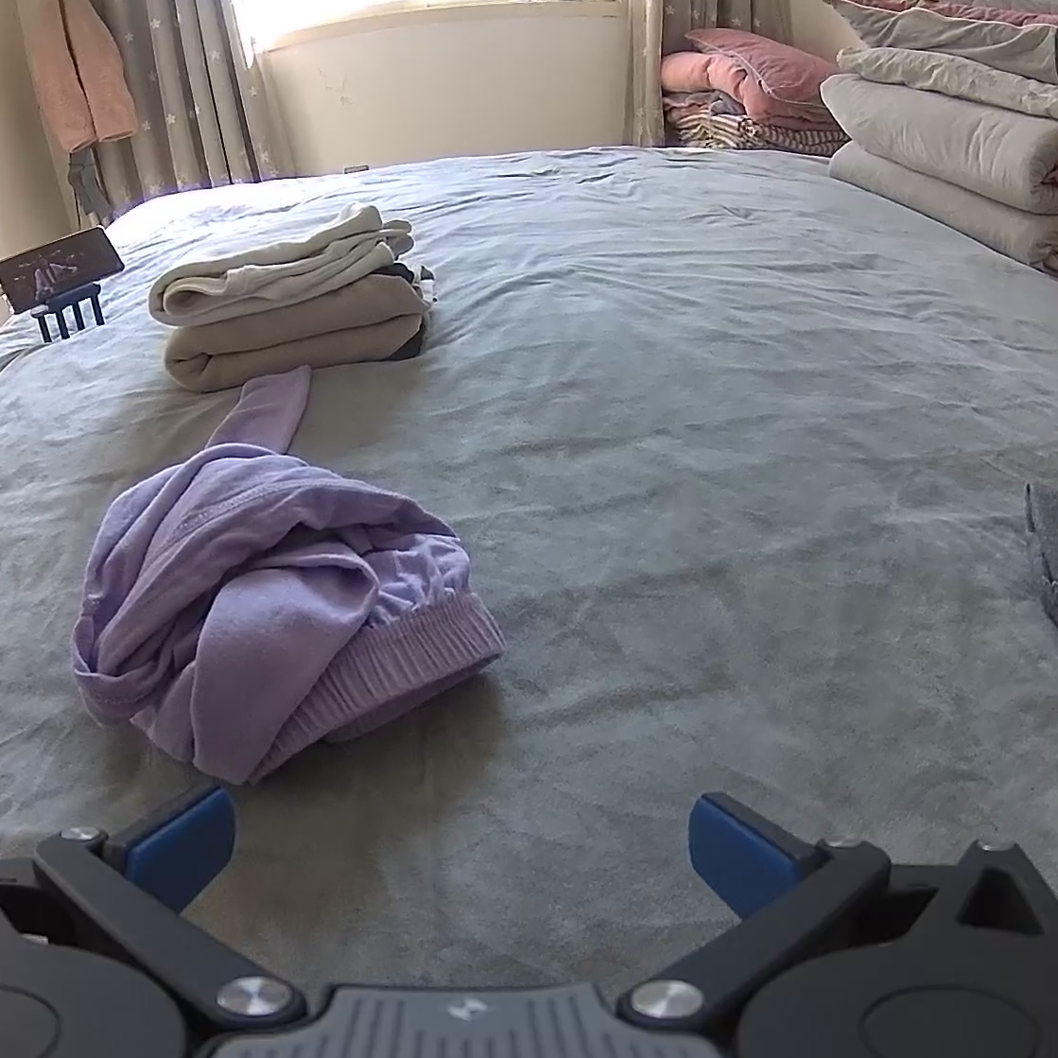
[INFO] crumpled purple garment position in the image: (267, 603)
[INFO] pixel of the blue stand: (66, 299)
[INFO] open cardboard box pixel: Not in this picture.
